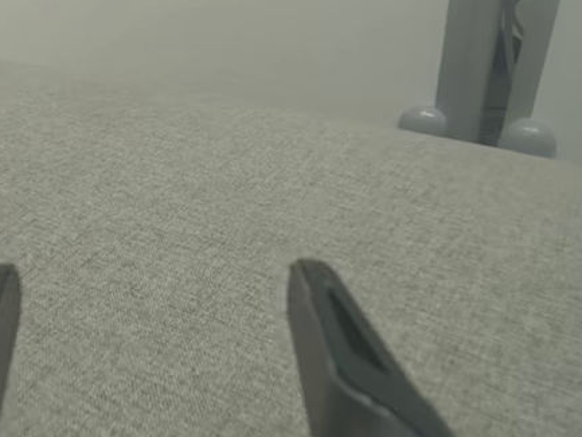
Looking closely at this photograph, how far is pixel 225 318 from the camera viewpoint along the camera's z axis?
0.564 feet

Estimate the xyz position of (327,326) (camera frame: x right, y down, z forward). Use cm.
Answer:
(0.4, 1.4, 9.1)

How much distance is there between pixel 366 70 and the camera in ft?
1.879

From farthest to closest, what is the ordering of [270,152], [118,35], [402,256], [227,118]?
[118,35]
[227,118]
[270,152]
[402,256]

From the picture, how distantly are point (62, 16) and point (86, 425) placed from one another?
64.3 cm

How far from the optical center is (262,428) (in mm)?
144

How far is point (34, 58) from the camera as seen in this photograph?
744mm

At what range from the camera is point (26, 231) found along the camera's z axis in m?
0.201

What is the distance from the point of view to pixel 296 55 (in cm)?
59.2

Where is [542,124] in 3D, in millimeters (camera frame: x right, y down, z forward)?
(183, -70, 547)

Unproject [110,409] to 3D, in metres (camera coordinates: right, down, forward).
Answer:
(-0.040, 0.043, 0.145)

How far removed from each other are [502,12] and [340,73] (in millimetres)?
129

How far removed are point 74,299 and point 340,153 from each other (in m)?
0.128

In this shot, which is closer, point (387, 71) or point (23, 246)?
point (23, 246)

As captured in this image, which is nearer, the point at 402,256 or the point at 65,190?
the point at 402,256

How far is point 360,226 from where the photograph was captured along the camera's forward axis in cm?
21.3

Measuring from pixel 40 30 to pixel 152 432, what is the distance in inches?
26.82

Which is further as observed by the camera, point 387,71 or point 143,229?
point 387,71

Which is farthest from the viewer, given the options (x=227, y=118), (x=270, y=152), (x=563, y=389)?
(x=227, y=118)

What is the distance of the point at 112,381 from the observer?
5.98 inches

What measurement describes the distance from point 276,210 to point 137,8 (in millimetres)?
490

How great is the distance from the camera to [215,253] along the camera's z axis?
0.196 metres
